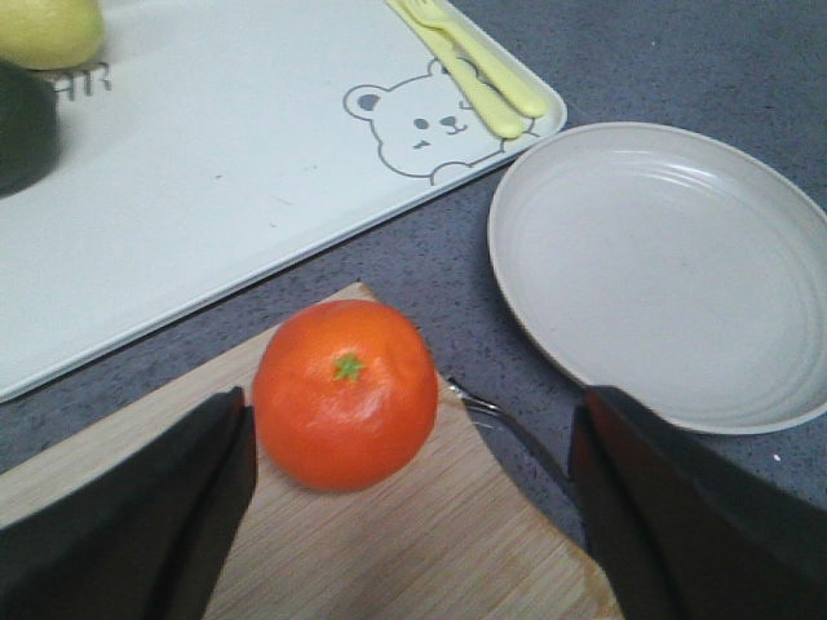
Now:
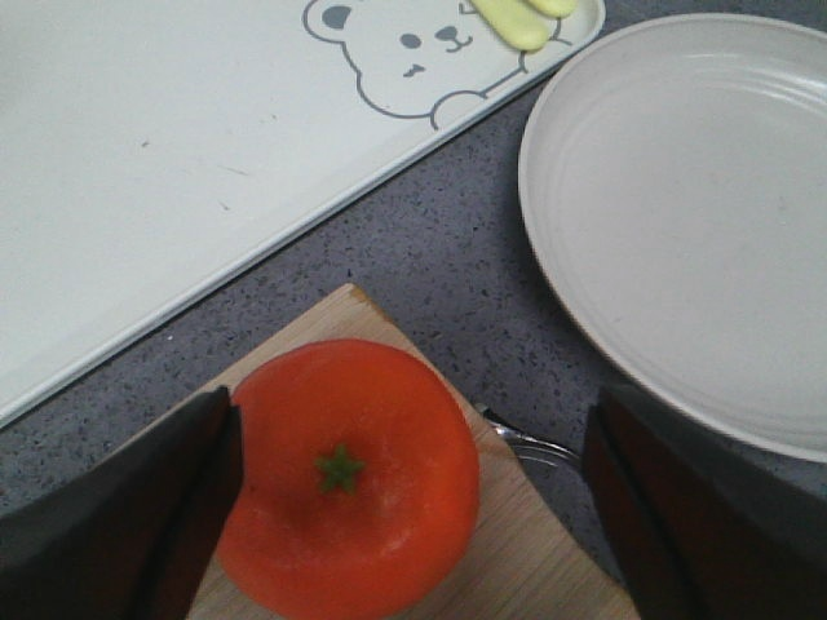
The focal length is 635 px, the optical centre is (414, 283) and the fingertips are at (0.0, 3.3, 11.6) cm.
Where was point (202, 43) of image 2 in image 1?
[266, 111]
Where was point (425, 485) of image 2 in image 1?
[401, 383]
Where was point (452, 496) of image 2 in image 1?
[418, 396]
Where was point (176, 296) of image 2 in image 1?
[232, 279]
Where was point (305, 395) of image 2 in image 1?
[329, 324]
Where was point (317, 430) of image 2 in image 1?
[335, 344]
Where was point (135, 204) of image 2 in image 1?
[206, 217]
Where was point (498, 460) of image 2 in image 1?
[453, 409]
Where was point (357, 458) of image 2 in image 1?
[360, 362]
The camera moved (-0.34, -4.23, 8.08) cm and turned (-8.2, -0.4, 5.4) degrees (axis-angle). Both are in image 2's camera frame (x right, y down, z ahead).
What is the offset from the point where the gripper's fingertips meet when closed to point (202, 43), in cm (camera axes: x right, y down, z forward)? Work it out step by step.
Same point in image 1: (266, 111)
Lens distortion: small
With the camera's turn undone = (266, 111) rotated by (8.2, 0.4, -5.4) degrees = (243, 25)
Disparity in x = 243 − 202 = 41 px
Pixels from centre = 243 − 414 = -171 px
Depth = (focal length × move right − pixels from centre × move ahead) / disparity = (635 × (-0.34) − (-171) × 8.08) / 41 = (-215.9 − (-1381.68)) / 41 = 1165.78 / 41 = 28.4 cm
Right of the camera ≈ -9.3 cm
Down from the camera ≈ -10.6 cm
From the fingertips = (right, down, depth) − fingertips = (-9.3, -10.6, 28.4) − (0.0, 3.3, 11.6) = (-9.3, -13.9, 16.8) cm
Between the fingers? no
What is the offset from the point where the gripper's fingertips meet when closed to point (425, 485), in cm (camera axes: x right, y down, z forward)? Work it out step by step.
Same point in image 1: (401, 383)
Lens distortion: small
With the camera's turn undone = (401, 383) rotated by (8.2, 0.4, -5.4) degrees = (411, 292)
Disparity in y = 292 − 485 = -193 px
Pixels from centre = 292 − 283 = 9 px
Depth = (focal length × move down − pixels from centre × move ahead) / disparity = (635 × (-4.23) − 9 × 8.08) / (-193) = (-2686.05 − 72.72) / (-193) = -2758.77 / (-193) = 14.3 cm
Right of the camera = (x − centre x) × depth / focal length = (425 − 414) × 14.3 / 635 = 0.2 cm
Down from the camera = (y − centre y) × depth / focal length = (485 − 283) × 14.3 / 635 = 4.5 cm
From the fingertips = (right, down, depth) − fingertips = (0.2, 4.5, 14.3) − (0.0, 3.3, 11.6) = (0.2, 1.2, 2.7) cm
Between the fingers? no
